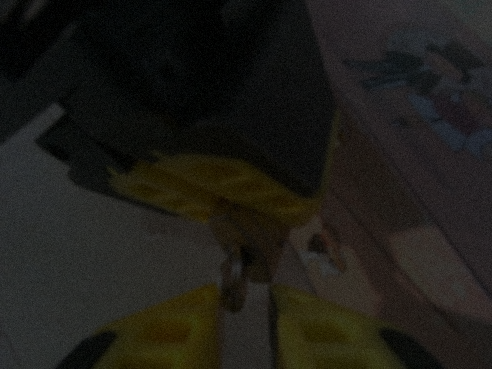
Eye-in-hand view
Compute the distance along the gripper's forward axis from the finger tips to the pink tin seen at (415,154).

4.8 centimetres in the pointing direction.

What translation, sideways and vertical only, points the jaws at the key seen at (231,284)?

0.5 centimetres left and 0.9 centimetres up to line up with the key seen at (231,284).

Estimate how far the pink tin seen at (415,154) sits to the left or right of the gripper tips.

6.9 centimetres right, roughly.

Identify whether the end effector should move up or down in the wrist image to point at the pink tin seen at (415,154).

Should be up.

